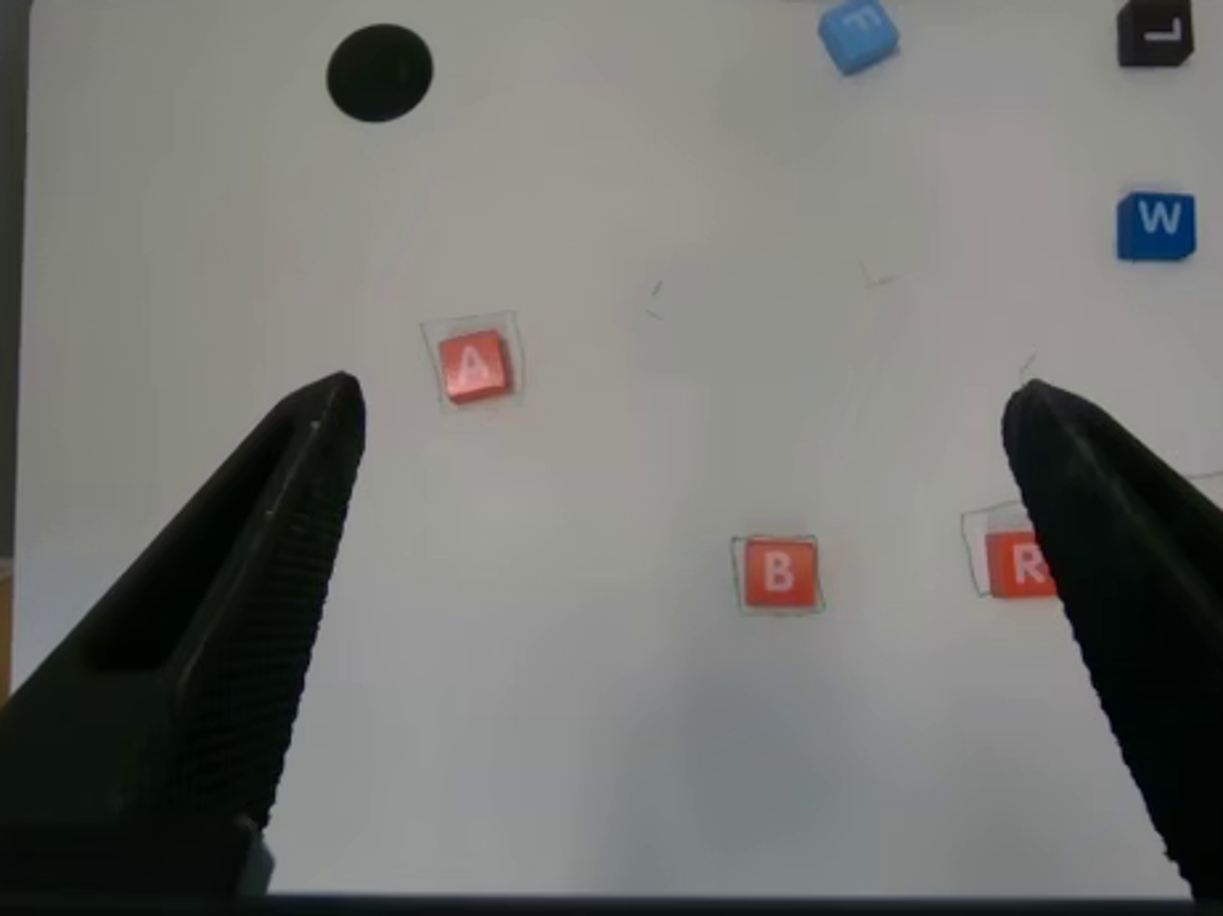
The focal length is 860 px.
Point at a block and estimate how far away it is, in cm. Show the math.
Location: (859, 33)
Opposite edges: (827, 48), (888, 18)
Span in pixels = √((888 - 827)² + (48 - 18)²) = 68 px
Physical span ≈ 3.4 cm
Depth = focal length · physical span / span in pixels = 860 · 3.4 / 68 = 43.0 cm
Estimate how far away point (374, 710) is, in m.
0.406
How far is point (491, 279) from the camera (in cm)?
43.9
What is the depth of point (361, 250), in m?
0.446
